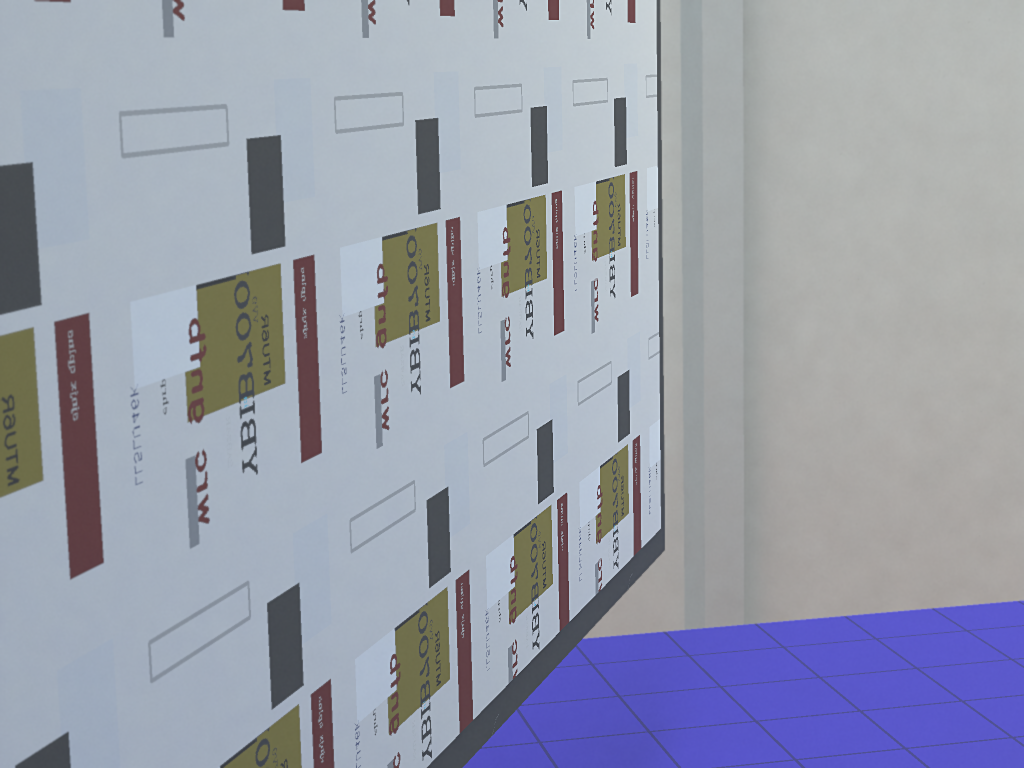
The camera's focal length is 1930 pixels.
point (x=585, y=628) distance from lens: 65 centimeters
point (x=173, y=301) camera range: 36 centimeters
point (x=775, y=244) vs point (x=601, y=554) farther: point (x=775, y=244)
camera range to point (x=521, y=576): 58 centimeters
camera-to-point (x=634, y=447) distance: 71 centimeters
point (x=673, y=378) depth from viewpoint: 300 centimeters
